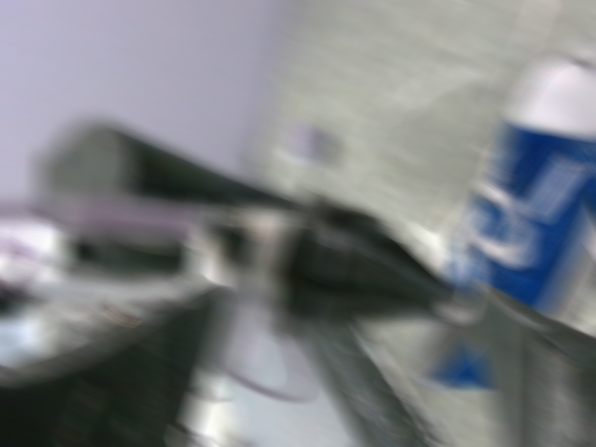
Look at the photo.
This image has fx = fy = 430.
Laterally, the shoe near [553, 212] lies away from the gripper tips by 128 mm right.
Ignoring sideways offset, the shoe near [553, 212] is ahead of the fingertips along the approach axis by 108 mm.
